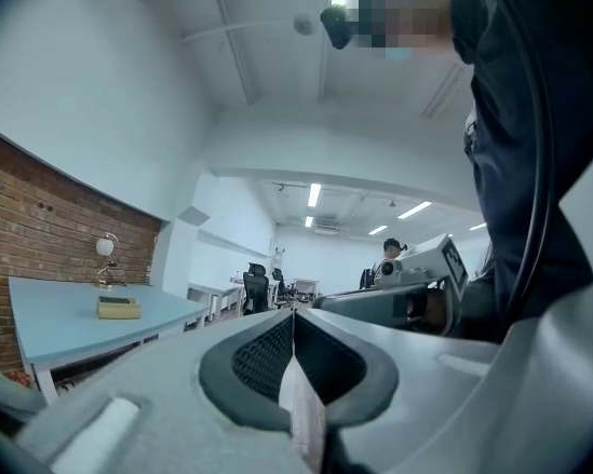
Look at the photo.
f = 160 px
Query: Tell me how much more distant pixel column 260, row 226 is than pixel column 359, row 137. [feet] Round it. Digits only.
Result: 9
Query: How far is pixel column 395, row 126 from me, looking through this camera in feet? Round it. Digits only.
Result: 5
Query: I want to know how far pixel column 285, row 208 is from the camera. [feet] Round it. Digits only.
Result: 16
Query: Is pixel column 292, row 94 less than 10 feet out from the lens? (Y/N)
Result: Y
Query: Give me the range from the camera to pixel column 219, row 211. [feet] Round it. Digits only.
Result: 8
Query: How far off is pixel column 326, row 125 from whoever took this picture in feet? Round it. Digits only.
Result: 5
